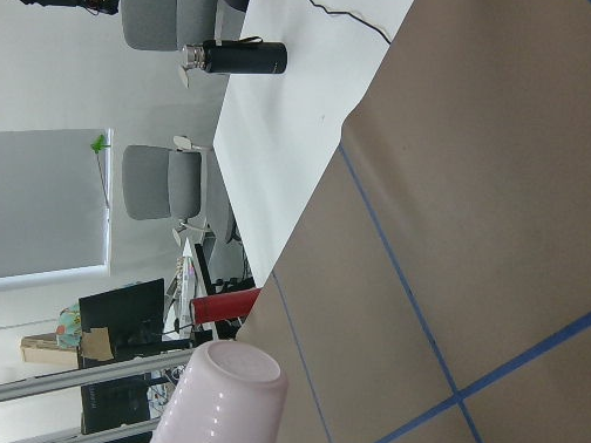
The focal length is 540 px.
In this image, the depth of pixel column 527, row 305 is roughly 0.54 meters.
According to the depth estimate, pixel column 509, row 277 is 0.55 meters from the camera.
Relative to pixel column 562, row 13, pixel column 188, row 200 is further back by 2.64 meters.
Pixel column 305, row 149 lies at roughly 1.18 meters from the camera.
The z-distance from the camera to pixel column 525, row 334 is 0.54 meters.
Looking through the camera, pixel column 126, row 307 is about 2.13 meters away.
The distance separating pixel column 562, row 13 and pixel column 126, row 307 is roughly 1.97 meters.
